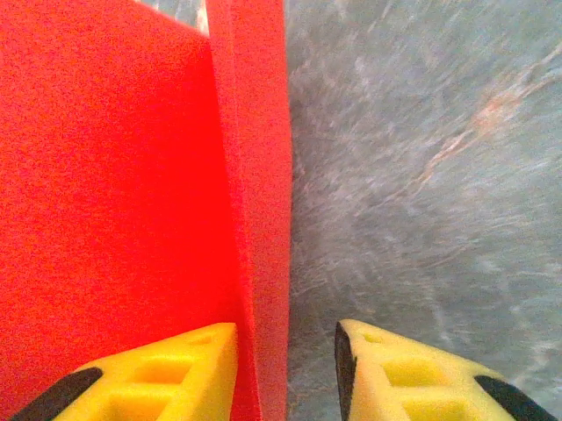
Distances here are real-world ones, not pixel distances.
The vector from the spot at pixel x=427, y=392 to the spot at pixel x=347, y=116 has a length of 9 centimetres.
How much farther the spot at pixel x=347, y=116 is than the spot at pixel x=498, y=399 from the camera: 6 centimetres.
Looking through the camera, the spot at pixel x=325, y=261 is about 12 centimetres away.
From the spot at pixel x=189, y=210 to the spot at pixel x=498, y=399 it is 10 centimetres.
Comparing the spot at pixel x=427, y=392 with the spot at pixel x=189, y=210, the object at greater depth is the spot at pixel x=189, y=210.
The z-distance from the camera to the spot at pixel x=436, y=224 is 11 centimetres.
